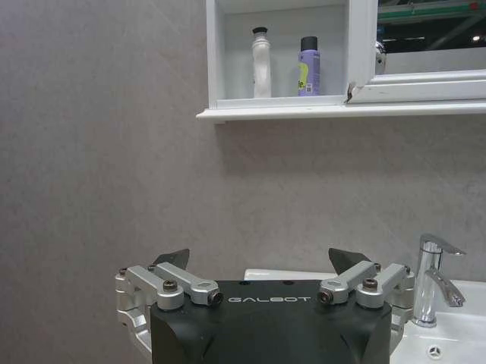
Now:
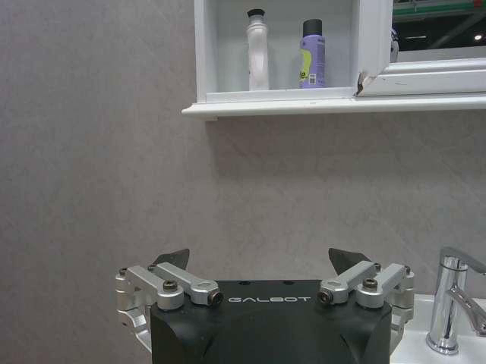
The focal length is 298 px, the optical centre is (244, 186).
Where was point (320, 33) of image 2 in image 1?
[315, 48]
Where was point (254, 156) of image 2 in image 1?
[257, 155]
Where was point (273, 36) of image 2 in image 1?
[275, 49]
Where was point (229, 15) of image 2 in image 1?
[236, 30]
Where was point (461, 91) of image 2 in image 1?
[435, 99]
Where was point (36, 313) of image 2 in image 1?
[59, 299]
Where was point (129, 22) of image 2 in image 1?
[146, 36]
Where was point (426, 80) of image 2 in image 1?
[405, 89]
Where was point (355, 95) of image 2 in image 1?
[345, 103]
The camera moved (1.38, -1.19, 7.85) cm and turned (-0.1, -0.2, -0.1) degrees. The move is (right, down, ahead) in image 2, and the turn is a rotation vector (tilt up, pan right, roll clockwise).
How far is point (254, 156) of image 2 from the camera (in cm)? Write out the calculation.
Match in image 1: (257, 155)
Lens distortion: small
With the camera's turn undone = (257, 155) rotated by (0.1, 0.2, 0.1) degrees = (258, 154)
Parallax in x = 258 − 254 = 4 px, too small to triangulate
Depth by eye ≈ 62.2 cm
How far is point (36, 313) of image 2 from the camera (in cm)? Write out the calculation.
Match in image 1: (59, 299)
Lens distortion: small
With the camera's turn undone = (59, 299) rotated by (0.1, 0.2, 0.1) degrees = (60, 298)
Parallax in x = 60 − 36 = 24 px
Pixels from centre = 60 − 244 = -184 px
Depth = (focal length × move right − pixels from centre × move ahead) ÷ parallax = (298 × 1.38 − (-184) × 7.85) ÷ 24 = (411.24 − (-1444.4)) ÷ 24 = 1855.64 ÷ 24 = 77.3 cm
